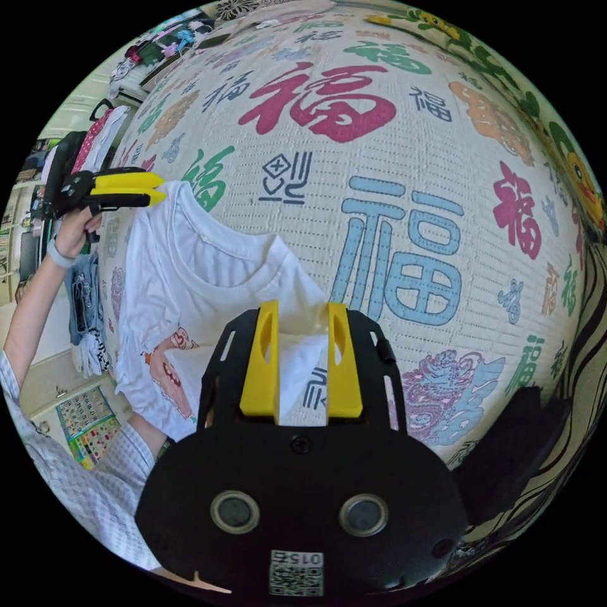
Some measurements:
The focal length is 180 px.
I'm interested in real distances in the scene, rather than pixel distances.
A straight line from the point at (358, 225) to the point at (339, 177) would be 2.0 inches long.
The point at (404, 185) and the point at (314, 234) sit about 3.9 inches from each other.
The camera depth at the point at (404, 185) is 4.9 inches.
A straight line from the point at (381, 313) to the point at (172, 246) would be 10.7 inches long.
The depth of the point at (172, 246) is 7.9 inches.
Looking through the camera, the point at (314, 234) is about 6.0 inches away.
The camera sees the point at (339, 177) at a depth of 5.4 inches.
